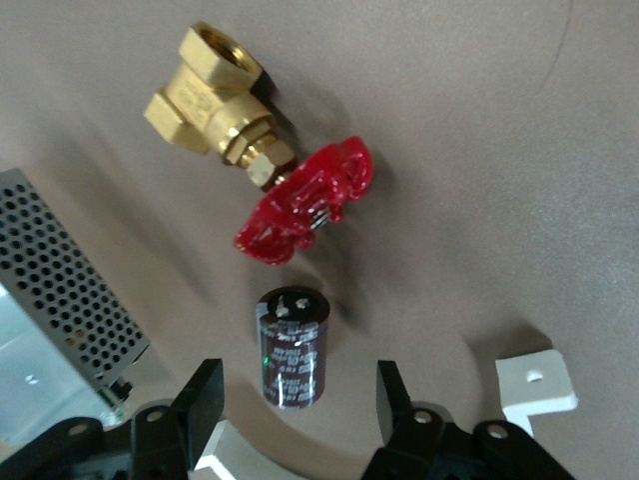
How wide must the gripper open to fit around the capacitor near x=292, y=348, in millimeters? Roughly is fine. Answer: 27 mm.
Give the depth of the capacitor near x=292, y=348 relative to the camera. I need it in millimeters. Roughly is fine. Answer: 150 mm.
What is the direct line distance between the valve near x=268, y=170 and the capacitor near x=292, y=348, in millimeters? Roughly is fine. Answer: 71 mm.
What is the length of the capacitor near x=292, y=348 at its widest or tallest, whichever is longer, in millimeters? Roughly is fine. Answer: 52 mm.
